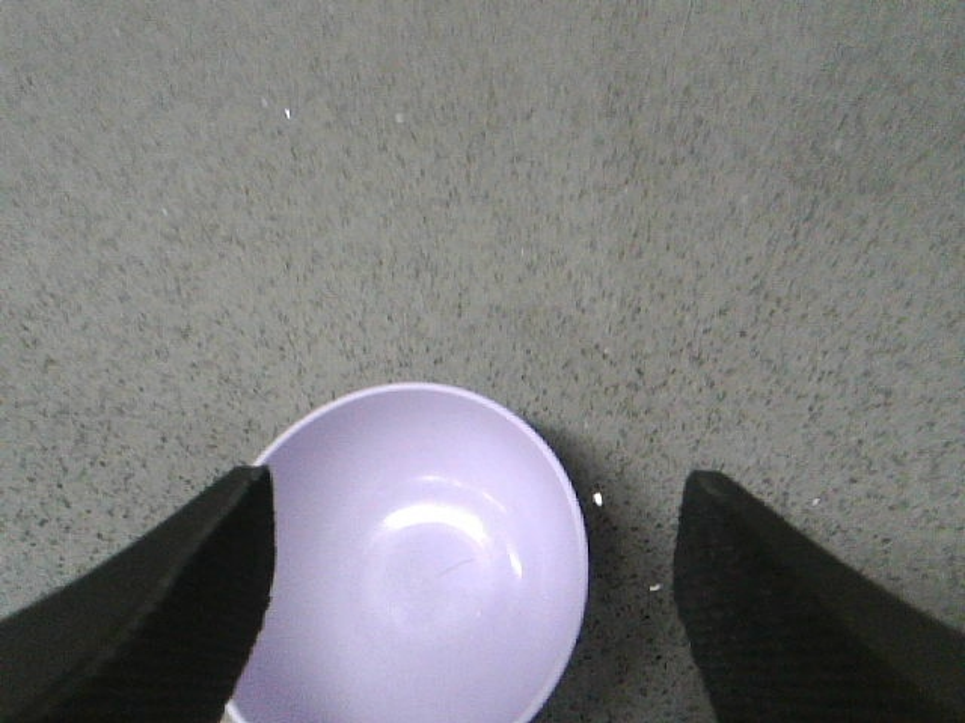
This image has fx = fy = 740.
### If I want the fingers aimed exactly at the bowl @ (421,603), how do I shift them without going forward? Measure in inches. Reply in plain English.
In the wrist camera view, aligning the jaws with the bowl @ (421,603) takes a move of 0.8 inches left and 5.2 inches down.

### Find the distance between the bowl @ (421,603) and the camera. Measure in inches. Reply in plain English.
In this image, the depth of the bowl @ (421,603) is roughly 11.5 inches.

